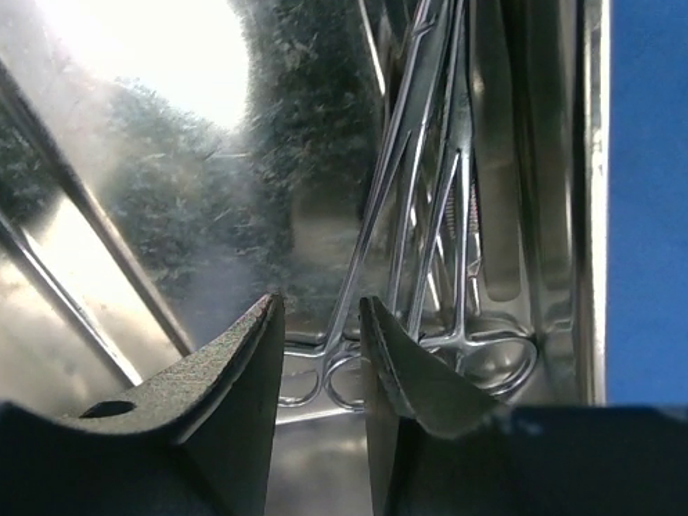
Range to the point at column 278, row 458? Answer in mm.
207mm
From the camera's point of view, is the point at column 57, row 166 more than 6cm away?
yes
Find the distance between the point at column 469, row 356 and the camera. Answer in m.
0.185m
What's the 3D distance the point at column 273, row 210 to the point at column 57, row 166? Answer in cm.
5.9cm
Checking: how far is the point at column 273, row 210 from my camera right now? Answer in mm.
153mm
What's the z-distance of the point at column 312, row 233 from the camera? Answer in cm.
15.7cm
